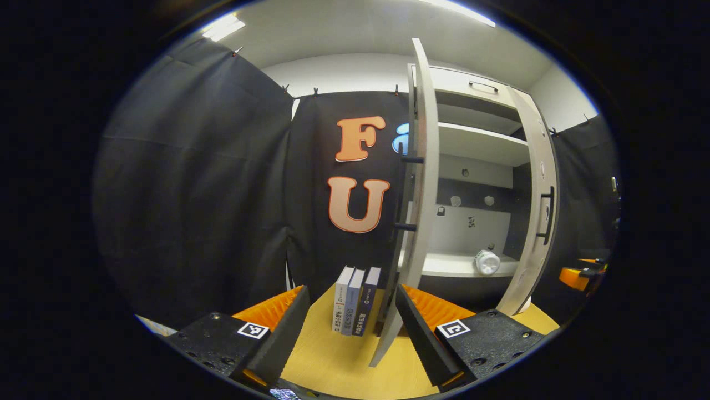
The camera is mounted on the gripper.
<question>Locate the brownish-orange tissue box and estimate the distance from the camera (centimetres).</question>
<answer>no brownish-orange tissue box in this image</answer>
<question>Point to a matte grey cabinet.</question>
<answer>x=477, y=145</answer>
<question>Which is at a greater distance from the camera, pixel x=375, y=90 or pixel x=202, y=202?</question>
<answer>pixel x=375, y=90</answer>
